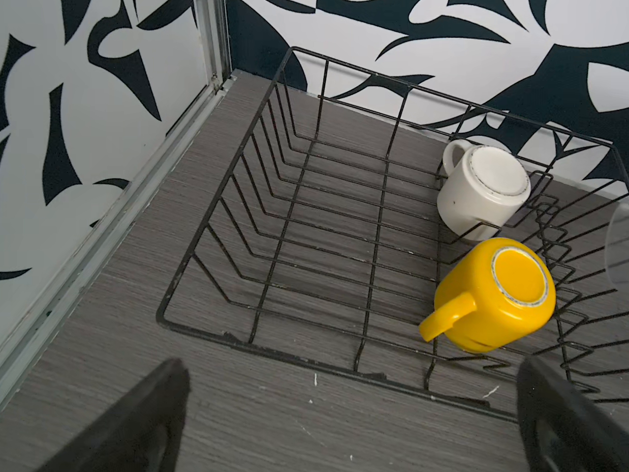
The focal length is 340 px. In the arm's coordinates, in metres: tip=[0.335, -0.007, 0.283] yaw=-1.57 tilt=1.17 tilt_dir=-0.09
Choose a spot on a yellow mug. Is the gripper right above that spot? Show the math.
Yellow mug: pixel (496, 294)
Going straight down, the gripper lands at: (287, 452)
Error right in the image ≈ 0.153 m
Error up in the image ≈ 0.091 m
Image right, in the arm's axes = (cos(yaw), sin(yaw)) = (cos(-1.57), sin(-1.57)) = (0.001, -1.000)
Image up, in the arm's axes = (-sin(yaw), cos(yaw)) = (1.000, 0.001)
Move = error right * image right + error up * image up = 0.153 * (0.001, -1.000) + 0.091 * (1.000, 0.001) = (0.091, -0.153) m
Goal = tip + move = (0.335, -0.007) + (0.091, -0.153) = (0.426, -0.160) m
Length of the move = sqrt(0.091^2 + (-0.153)^2) = 0.178 m
Lined up (within 0.02 m)? 0.178 >= 0.02, so no
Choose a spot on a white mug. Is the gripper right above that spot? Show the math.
White mug: pixel (486, 188)
Going straight down, the gripper lands at: (287, 452)
Error right in the image ≈ 0.185 m
Error up in the image ≈ 0.209 m
Image right, in the arm's axes = (cos(yaw), sin(yaw)) = (cos(-1.57), sin(-1.57)) = (0.001, -1.000)
Image up, in the arm's axes = (-sin(yaw), cos(yaw)) = (1.000, 0.001)
Move = error right * image right + error up * image up = 0.185 * (0.001, -1.000) + 0.209 * (1.000, 0.001) = (0.209, -0.185) m
Goal = tip + move = (0.335, -0.007) + (0.209, -0.185) = (0.544, -0.192) m
Length of the move = sqrt(0.209^2 + (-0.185)^2) = 0.279 m
Lined up (within 0.02 m)? 0.279 >= 0.02, so no
